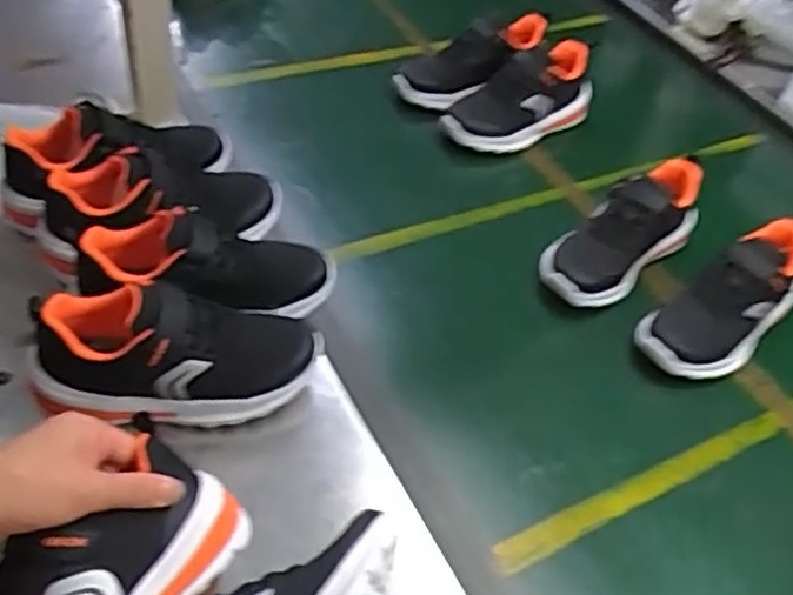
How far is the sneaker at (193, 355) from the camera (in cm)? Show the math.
Opposite edges: (35, 336), (321, 353)
Real span across the view ~ 22.3 cm
Span in pixels = sqrt((321 - 35)**2 + (353 - 336)**2) = 287 px
Focal length ~ 780 px
Distance = focal length * real span / span in pixels = 780 * 22.3 / 287 = 60.6 cm
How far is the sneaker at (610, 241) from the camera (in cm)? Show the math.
Opposite edges: (555, 294), (701, 166)
Real span across the view ~ 21.1 cm
Span in pixels = sqrt((701 - 555)**2 + (294 - 166)**2) = 194 px
Distance = focal length * real span / span in pixels = 780 * 21.1 / 194 = 84.8 cm
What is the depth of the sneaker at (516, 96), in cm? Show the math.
Opposite edges: (440, 123), (590, 52)
Real span across the view ~ 21.3 cm
Span in pixels = sqrt((590 - 440)**2 + (123 - 52)**2) = 166 px
Distance = focal length * real span / span in pixels = 780 * 21.3 / 166 = 100.1 cm
